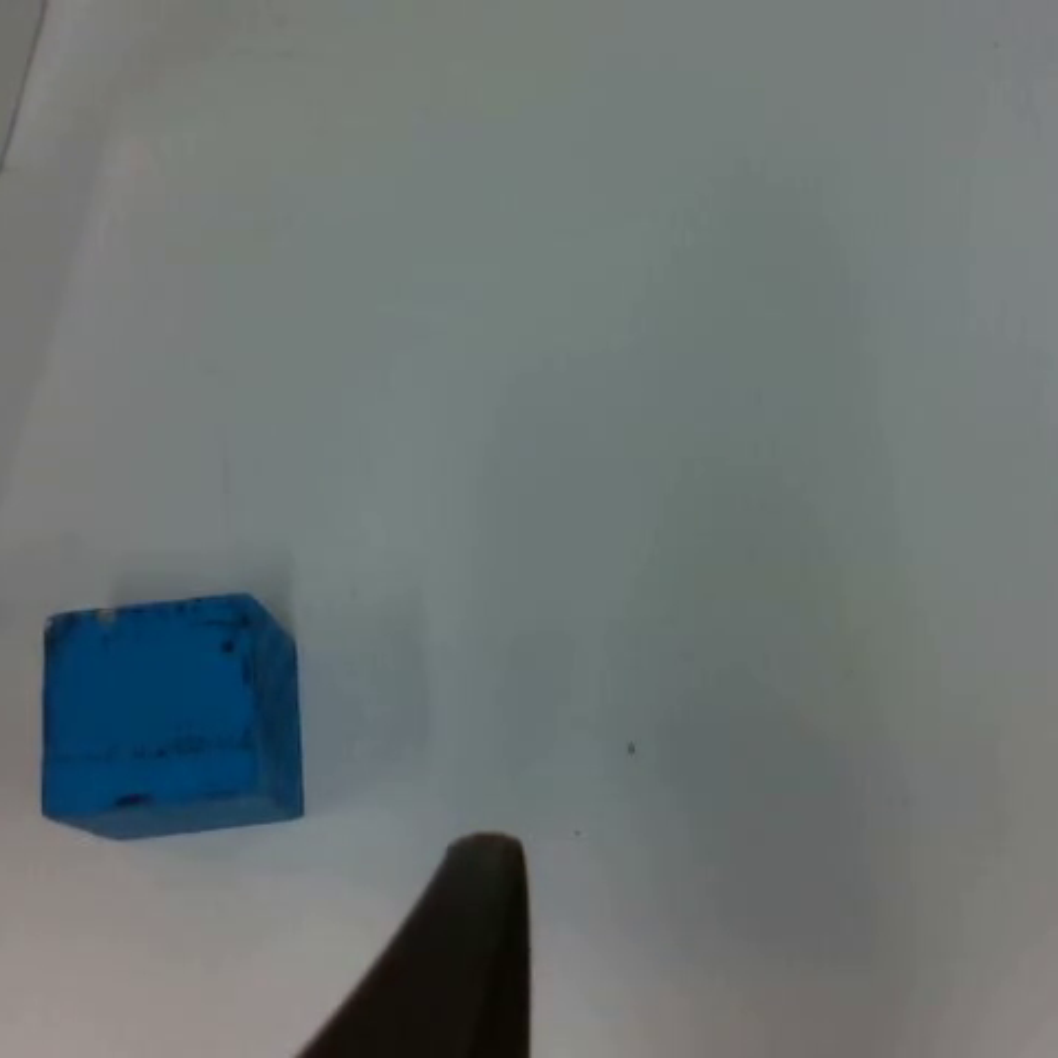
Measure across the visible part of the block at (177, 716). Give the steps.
Real size: about 6.4 cm
Edge pixels: (42, 724), (297, 709)
Size in pixels = sqrt((297 - 42)^2 + (724 - 709)^2) = 255 px
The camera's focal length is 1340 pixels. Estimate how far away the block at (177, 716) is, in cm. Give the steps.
Depth = focal length * real size / size in pixels = 1340 * 6.4 / 255 = 33.6 cm
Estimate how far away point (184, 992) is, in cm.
34.5
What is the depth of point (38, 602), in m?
0.379
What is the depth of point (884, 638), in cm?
37.6
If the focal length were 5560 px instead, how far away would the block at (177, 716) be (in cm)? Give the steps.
Depth = focal length * real size / size in pixels = 5560 * 6.4 / 255 = 139.5 cm
